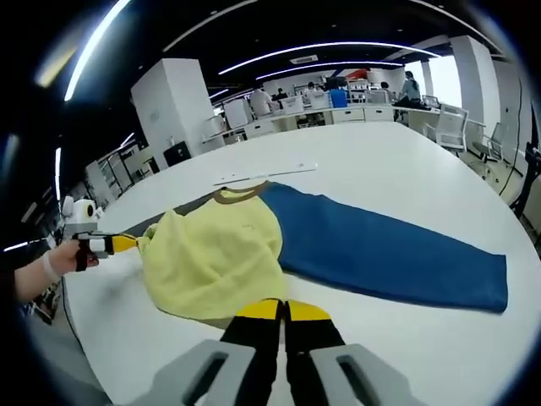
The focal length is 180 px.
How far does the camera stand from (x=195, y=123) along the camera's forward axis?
246.9 centimetres

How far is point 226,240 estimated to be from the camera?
20.3cm

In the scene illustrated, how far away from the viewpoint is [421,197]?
22.6cm

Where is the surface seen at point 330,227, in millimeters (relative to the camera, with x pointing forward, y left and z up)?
(232, -69, -15)

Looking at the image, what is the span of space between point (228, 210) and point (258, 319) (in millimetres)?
279

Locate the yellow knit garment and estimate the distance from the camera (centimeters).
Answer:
(215, 258), 19.7 centimeters

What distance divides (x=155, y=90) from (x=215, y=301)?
11.020 feet

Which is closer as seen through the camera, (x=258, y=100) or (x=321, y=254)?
(x=321, y=254)

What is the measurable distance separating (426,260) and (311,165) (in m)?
0.34

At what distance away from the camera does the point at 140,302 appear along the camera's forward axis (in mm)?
190

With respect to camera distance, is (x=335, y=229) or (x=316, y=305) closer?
(x=316, y=305)

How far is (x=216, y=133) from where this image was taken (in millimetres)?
2324

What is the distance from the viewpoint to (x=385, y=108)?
1.63 meters

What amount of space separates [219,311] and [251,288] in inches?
1.75

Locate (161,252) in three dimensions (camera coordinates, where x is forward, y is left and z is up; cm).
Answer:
(21.5, 17.2, -5.3)

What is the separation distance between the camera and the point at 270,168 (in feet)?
1.55

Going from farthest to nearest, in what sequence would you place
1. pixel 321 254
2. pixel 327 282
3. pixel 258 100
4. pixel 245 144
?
pixel 258 100
pixel 245 144
pixel 321 254
pixel 327 282

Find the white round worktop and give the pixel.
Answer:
[406, 161]

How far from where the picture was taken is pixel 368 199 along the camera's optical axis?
0.26m
